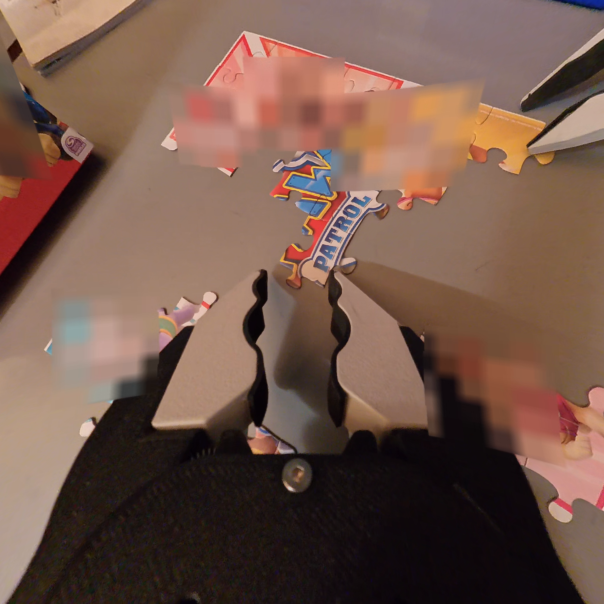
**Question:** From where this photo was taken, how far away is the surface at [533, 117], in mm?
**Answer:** Maybe 157 millimeters.

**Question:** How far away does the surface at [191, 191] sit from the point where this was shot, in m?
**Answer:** About 0.181 meters.

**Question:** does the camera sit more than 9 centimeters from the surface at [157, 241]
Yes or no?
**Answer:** Yes.

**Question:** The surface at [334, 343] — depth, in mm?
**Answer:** 146 millimeters.

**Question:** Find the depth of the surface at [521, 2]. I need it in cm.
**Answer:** Estimated at 17.4 centimeters.

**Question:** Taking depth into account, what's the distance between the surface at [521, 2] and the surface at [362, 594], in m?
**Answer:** About 0.318 meters, straight-line.

